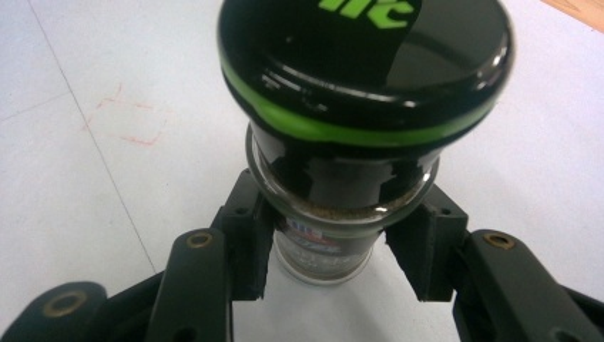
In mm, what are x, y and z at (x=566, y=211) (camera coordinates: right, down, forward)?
(123, 19, 142)

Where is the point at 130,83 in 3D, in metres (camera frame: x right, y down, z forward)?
(-0.101, -0.052, 0.182)

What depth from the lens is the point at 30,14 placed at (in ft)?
0.700

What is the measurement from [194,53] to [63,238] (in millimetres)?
125

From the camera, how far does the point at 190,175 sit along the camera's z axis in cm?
15.2

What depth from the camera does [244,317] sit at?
121 mm

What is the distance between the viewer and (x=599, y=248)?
0.439 feet

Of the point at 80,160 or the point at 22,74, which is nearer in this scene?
the point at 80,160

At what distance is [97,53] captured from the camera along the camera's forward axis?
19.5 centimetres

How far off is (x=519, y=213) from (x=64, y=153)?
225 millimetres

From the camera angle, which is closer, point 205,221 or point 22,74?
point 205,221

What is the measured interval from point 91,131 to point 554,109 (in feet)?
0.836

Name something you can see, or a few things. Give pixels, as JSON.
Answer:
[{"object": "spice jar", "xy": [328, 242]}]

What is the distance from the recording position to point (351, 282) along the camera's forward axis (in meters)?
0.127

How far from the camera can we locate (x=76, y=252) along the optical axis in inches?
5.25

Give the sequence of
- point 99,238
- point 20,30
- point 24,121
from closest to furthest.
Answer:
1. point 99,238
2. point 24,121
3. point 20,30

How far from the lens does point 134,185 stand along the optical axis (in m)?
0.149

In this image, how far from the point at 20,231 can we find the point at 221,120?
0.104m
